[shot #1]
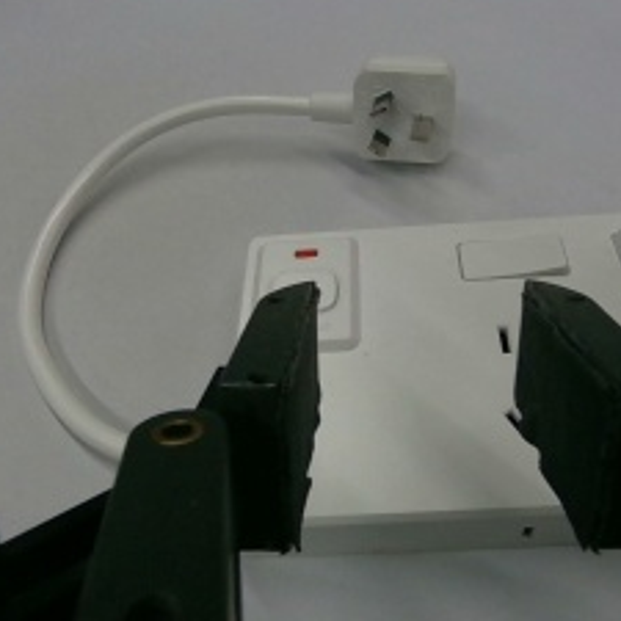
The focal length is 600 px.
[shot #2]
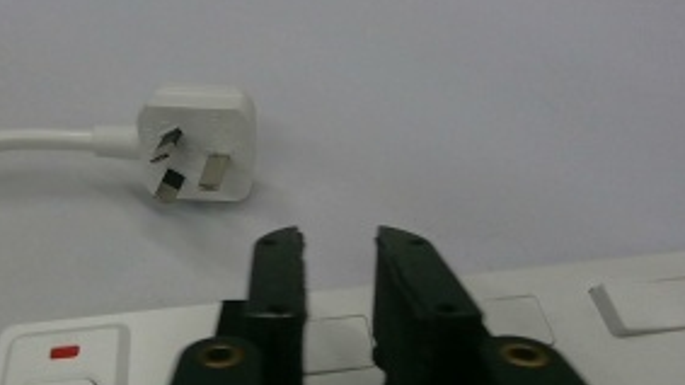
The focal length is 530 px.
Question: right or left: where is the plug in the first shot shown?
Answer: Right

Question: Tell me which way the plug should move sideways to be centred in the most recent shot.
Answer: Right

